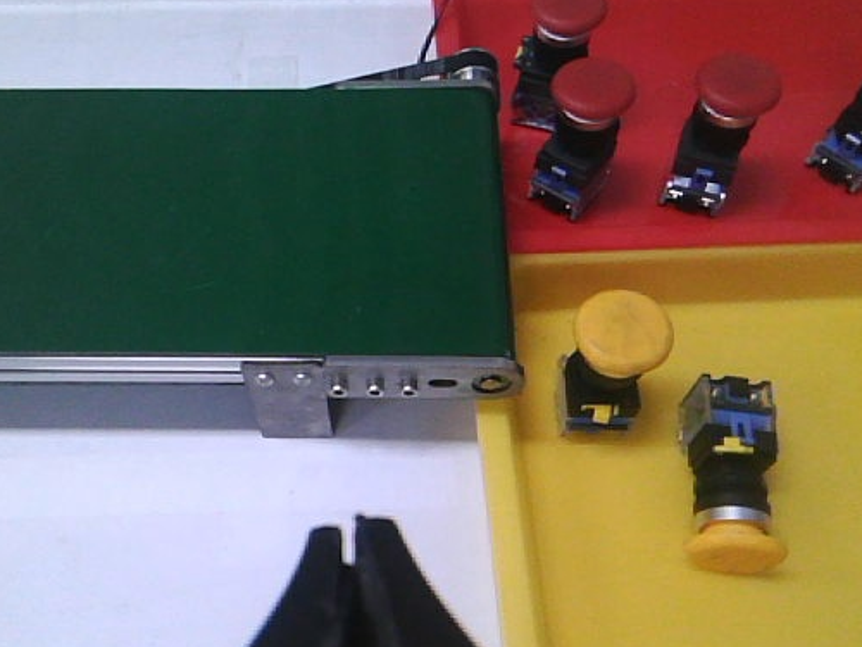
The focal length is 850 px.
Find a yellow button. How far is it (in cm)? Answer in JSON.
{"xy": [621, 330], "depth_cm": 33.3}
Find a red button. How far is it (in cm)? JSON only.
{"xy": [737, 85], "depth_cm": 39.0}
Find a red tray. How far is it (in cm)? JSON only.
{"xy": [812, 19], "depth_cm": 52.1}
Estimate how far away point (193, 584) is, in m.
0.370
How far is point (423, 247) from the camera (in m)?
0.367
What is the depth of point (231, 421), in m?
0.408
